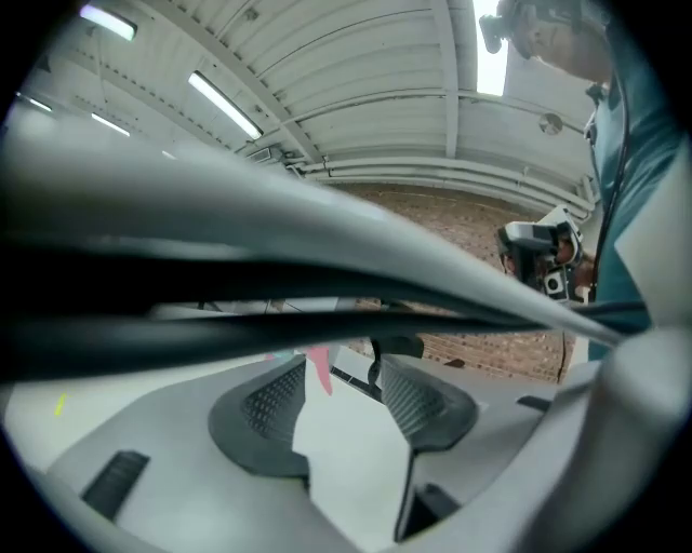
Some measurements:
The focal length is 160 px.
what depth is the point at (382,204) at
196.5 cm
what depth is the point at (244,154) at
253.0 cm
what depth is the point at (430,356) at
144.6 cm
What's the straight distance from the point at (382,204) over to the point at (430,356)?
185.8 cm
